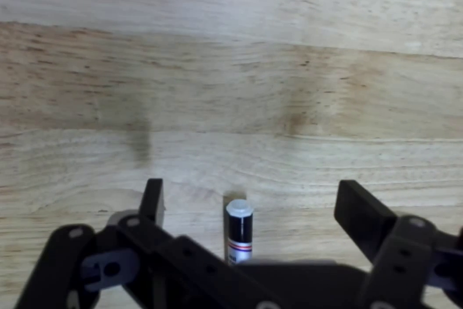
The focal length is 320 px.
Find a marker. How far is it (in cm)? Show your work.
Position in the image: (239, 209)
Edges: (228, 231), (251, 231)
Size in pixels = 251 − 228 = 23 px
Physical size ≈ 1.4 cm
Distance = focal length × physical size ÷ size in pixels = 320 × 1.4 ÷ 23 = 19.5 cm
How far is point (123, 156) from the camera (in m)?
0.183
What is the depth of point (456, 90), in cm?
20.4
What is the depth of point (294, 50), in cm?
17.8
